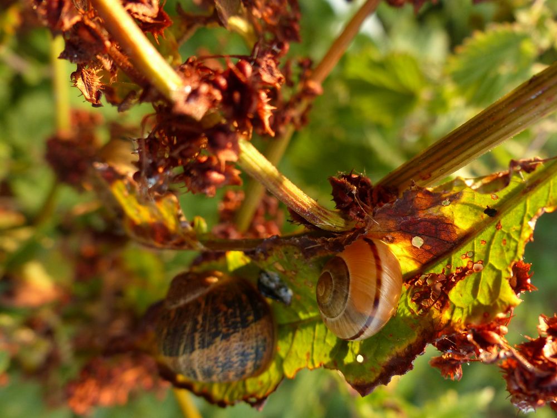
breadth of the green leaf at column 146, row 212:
1.3 centimeters.
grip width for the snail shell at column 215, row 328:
2.6 centimeters.
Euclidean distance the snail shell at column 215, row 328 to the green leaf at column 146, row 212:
3.0 centimeters.
